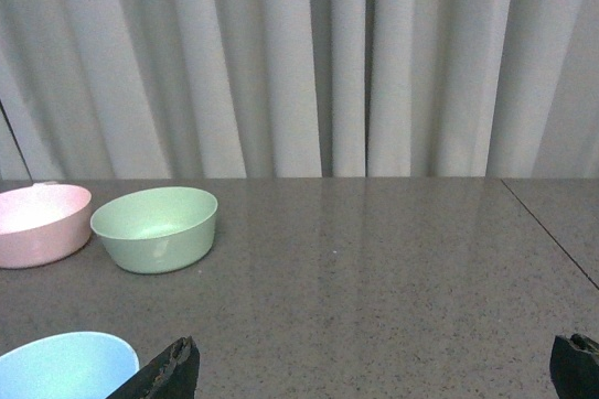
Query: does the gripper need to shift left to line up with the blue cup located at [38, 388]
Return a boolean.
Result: true
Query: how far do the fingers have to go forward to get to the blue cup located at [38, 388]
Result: 73 millimetres
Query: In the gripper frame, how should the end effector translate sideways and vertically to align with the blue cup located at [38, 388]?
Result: left: 149 millimetres, down: 96 millimetres
